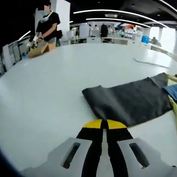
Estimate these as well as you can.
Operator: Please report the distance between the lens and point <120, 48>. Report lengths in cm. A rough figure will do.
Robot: About 57 centimeters.
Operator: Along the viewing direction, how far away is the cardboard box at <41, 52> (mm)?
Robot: Somewhere near 660 millimeters.
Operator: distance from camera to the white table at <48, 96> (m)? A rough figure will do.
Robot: 0.20 meters or so.
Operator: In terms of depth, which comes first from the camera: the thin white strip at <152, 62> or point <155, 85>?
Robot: Point <155, 85> is closer.
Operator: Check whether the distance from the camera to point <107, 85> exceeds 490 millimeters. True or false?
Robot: False
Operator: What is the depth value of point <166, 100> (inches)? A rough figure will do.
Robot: Point <166, 100> sits about 5 inches away.
